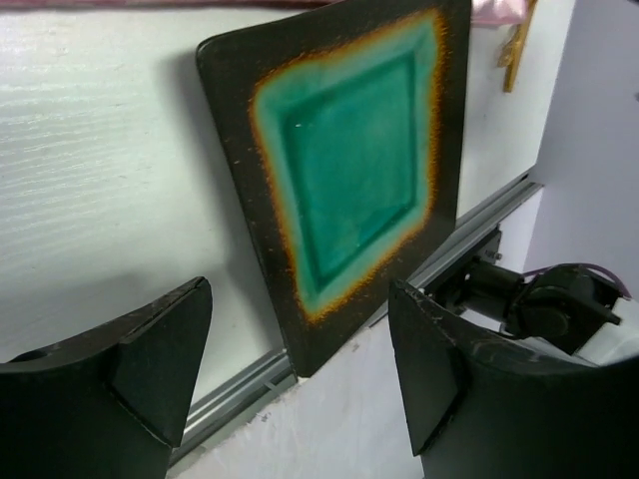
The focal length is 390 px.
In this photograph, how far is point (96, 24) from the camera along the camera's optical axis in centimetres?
13.0

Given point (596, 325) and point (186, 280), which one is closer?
point (186, 280)

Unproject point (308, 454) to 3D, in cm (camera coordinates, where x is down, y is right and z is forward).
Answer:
(18.4, -0.3, 33.9)

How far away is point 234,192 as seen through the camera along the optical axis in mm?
196

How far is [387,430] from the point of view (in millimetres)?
474

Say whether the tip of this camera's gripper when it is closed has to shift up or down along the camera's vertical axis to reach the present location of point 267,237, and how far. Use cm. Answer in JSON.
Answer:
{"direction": "up", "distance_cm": 2.0}

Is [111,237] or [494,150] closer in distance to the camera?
[111,237]

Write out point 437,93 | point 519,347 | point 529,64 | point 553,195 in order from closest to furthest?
point 519,347 → point 437,93 → point 529,64 → point 553,195

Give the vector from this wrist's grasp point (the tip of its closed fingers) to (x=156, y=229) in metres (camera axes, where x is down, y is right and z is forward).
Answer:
(-0.023, -0.063, 0.022)

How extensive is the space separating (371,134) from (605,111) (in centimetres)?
50.8

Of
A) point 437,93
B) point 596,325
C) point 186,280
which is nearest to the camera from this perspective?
point 186,280

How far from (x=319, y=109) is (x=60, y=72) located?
0.385ft

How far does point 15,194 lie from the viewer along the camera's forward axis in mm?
129

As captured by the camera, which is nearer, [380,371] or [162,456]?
[162,456]

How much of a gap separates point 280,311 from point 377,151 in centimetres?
12.3

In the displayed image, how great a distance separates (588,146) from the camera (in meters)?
0.587

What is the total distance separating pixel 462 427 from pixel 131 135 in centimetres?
14.6

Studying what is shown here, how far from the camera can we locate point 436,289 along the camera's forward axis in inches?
17.28

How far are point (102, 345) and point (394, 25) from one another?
0.221 metres

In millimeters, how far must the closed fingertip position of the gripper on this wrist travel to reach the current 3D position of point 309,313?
106

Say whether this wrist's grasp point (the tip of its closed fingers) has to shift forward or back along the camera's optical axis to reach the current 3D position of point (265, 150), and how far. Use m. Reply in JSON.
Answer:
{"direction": "forward", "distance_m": 0.032}

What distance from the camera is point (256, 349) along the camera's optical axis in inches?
9.79

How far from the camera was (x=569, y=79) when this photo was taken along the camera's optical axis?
0.570 m

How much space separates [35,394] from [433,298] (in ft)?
1.385

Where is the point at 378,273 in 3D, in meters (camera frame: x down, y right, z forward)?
(0.023, 0.051, 0.301)

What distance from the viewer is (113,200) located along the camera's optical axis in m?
0.154

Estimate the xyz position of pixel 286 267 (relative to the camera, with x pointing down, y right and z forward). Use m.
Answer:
(0.014, -0.014, 0.217)
